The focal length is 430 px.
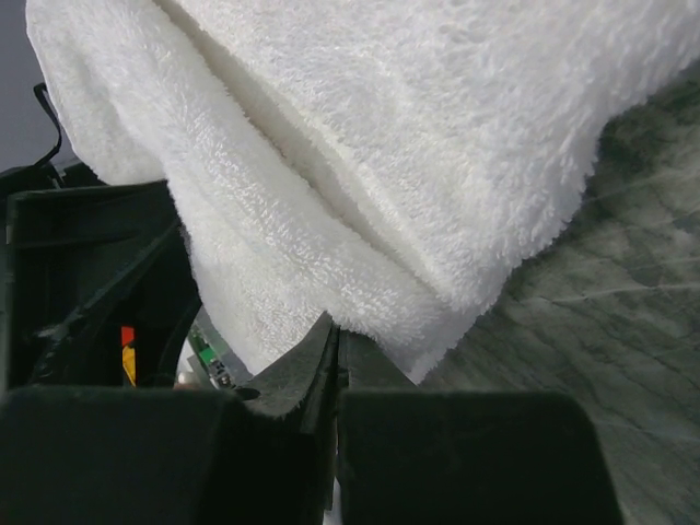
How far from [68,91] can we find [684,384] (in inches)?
9.73

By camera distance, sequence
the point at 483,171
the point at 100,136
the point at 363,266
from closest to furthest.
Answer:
the point at 483,171, the point at 363,266, the point at 100,136

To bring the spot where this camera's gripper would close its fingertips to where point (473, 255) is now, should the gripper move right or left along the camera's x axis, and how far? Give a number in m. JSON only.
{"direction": "right", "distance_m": 0.031}

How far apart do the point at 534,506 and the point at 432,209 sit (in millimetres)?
79

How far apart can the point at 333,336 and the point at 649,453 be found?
0.257 ft

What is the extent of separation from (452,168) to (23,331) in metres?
0.184

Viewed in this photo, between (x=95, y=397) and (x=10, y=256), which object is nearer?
(x=95, y=397)

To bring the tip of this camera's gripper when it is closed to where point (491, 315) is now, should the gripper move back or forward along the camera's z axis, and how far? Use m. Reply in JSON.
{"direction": "back", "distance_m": 0.032}

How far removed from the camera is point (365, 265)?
0.390 ft

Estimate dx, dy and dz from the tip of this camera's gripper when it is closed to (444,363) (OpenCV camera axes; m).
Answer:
(0.035, 0.018, 0.001)

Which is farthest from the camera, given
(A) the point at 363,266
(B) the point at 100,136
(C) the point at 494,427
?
(B) the point at 100,136

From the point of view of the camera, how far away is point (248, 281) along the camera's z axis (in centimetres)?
16.6

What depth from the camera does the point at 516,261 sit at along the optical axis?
0.311 ft

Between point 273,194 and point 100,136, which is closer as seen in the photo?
point 273,194

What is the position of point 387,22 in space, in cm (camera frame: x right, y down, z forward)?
(0.6, -5.0, 9.1)

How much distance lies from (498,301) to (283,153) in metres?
0.081

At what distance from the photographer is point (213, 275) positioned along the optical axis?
0.605 ft

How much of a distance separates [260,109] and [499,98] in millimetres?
85

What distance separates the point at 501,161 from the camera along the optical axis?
8.3cm

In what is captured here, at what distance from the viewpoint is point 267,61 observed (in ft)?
0.402

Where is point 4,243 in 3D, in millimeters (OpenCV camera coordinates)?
(-152, -7, 182)

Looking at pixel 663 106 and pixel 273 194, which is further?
pixel 273 194

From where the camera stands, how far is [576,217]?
0.272 feet

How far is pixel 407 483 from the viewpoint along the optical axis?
0.097ft

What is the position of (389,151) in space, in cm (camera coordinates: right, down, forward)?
(0.8, -2.7, 10.6)

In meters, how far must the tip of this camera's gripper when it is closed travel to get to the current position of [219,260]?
0.062

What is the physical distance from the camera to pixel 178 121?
14.8cm
